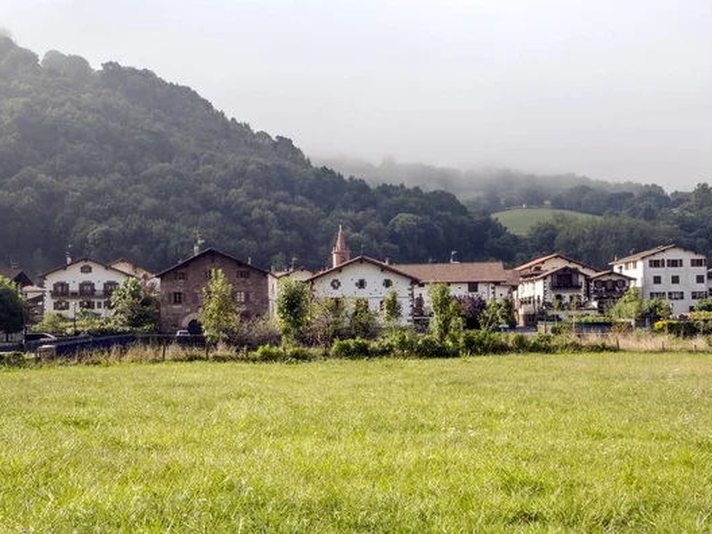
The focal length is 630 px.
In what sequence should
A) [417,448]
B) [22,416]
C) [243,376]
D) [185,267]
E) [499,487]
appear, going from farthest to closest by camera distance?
[185,267]
[243,376]
[22,416]
[417,448]
[499,487]

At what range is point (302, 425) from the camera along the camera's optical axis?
416 inches

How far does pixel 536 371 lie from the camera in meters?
21.7

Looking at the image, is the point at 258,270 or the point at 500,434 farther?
the point at 258,270

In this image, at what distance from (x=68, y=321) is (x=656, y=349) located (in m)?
55.5

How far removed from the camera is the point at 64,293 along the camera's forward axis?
2801 inches

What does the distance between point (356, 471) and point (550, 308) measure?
71315 mm

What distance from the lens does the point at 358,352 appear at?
28939mm

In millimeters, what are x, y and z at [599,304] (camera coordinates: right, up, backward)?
(29563, -4519, -76699)

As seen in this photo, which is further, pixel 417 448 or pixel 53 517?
pixel 417 448

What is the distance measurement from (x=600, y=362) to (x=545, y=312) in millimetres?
45951

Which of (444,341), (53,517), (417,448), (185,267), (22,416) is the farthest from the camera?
(185,267)

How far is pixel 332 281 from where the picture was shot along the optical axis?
2300 inches

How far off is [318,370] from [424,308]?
44.4 metres

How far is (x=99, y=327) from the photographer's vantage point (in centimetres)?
5162

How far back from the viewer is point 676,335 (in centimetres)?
3727

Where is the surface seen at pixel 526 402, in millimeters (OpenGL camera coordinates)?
(3713, -2953, -13728)

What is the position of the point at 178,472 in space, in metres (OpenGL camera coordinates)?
(-2.01, -2.34, -7.12)

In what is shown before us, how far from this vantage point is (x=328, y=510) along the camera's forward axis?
6.02m

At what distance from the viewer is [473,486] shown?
683 centimetres

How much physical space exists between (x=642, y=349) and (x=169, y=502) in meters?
29.7

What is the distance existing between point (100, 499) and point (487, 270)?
68708 millimetres

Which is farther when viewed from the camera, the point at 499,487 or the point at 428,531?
the point at 499,487
